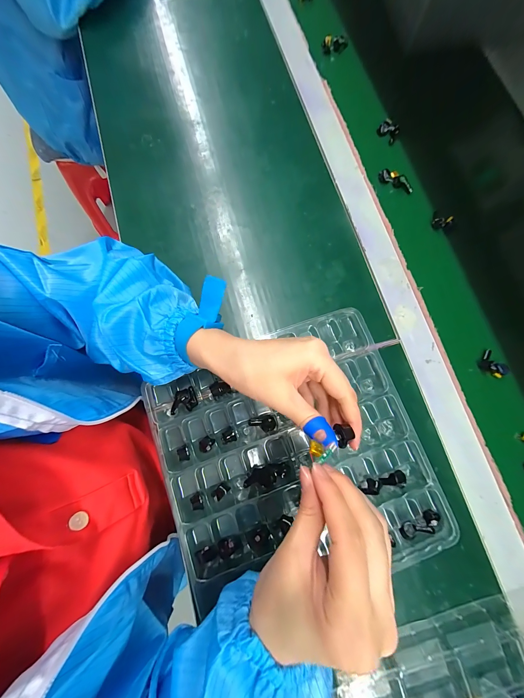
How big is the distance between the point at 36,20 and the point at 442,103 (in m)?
0.724

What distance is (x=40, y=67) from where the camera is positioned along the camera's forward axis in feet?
1.592

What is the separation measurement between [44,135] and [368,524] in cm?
95.9

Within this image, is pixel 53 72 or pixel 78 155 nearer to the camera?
pixel 53 72

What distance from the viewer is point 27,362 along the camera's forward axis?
0.221 meters

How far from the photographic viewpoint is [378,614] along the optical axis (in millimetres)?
131

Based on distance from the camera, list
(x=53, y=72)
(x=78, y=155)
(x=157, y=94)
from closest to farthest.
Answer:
(x=157, y=94) → (x=53, y=72) → (x=78, y=155)

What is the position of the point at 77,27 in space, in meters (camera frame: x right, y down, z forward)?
(-0.286, -0.499, 0.404)

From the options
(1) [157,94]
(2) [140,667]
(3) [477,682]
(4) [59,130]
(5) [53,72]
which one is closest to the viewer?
(2) [140,667]

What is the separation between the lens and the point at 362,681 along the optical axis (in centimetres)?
25.0

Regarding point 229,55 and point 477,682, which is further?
point 229,55

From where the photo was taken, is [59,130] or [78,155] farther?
[78,155]

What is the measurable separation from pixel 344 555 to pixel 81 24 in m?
0.743

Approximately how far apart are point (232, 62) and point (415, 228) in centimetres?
37.9

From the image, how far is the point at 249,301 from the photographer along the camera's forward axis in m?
0.324

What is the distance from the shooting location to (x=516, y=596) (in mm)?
262

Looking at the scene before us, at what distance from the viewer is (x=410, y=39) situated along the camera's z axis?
0.421 m

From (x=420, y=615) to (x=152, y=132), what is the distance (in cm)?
66.2

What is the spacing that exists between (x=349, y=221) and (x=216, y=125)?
240 millimetres

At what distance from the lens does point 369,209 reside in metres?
0.352

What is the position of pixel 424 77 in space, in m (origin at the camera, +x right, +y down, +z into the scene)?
(0.305, -0.508, 0.487)

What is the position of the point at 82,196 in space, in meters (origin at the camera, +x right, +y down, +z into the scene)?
(-0.584, -0.497, 0.850)

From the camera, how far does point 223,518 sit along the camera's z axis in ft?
0.839
